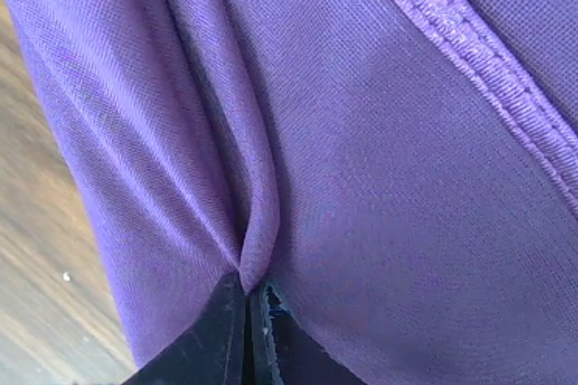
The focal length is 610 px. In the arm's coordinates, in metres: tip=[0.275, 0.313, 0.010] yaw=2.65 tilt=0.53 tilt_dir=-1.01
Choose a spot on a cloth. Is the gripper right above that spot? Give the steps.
Cloth: pixel (410, 81)
Spot straight below the gripper: (252, 286)
Error right in the image ≈ 0.031 m
Error up in the image ≈ 0.062 m
Image right, in the arm's axes = (cos(yaw), sin(yaw)) = (cos(2.65), sin(2.65)) = (-0.882, 0.472)
Image up, in the arm's axes = (-sin(yaw), cos(yaw)) = (-0.472, -0.882)
Move = error right × image right + error up × image up = 0.031 × (-0.882, 0.472) + 0.062 × (-0.472, -0.882) = (-0.057, -0.040) m
Goal = tip + move = (0.275, 0.313) + (-0.057, -0.040) = (0.218, 0.273) m
Length of the move = √((-0.057)² + (-0.040)²) = 0.070 m
Lined up (within 0.02 m)? 0.070 ≥ 0.02, so no
